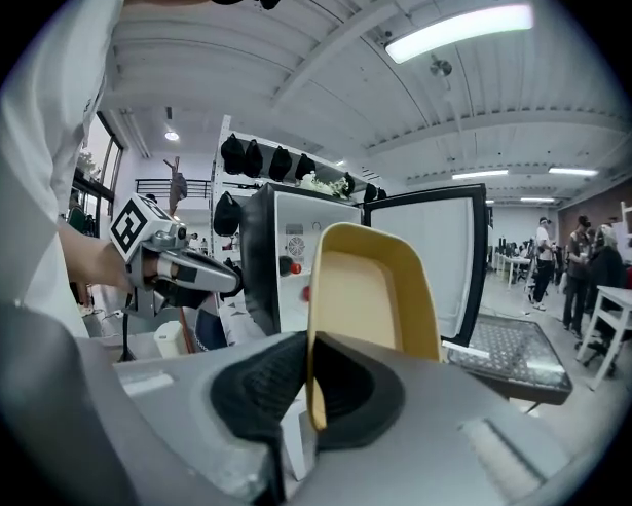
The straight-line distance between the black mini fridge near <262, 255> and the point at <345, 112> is 248.6 centimetres.
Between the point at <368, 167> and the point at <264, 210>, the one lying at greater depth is the point at <368, 167>.
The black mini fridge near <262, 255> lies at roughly 43.7 centimetres from the camera.
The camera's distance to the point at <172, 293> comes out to 18.1 centimetres.
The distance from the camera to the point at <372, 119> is 186.6 centimetres.
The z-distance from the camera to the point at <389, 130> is 204.3 centimetres.
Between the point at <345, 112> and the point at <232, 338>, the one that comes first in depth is the point at <232, 338>.
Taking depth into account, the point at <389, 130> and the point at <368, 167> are 87.2 centimetres apart.
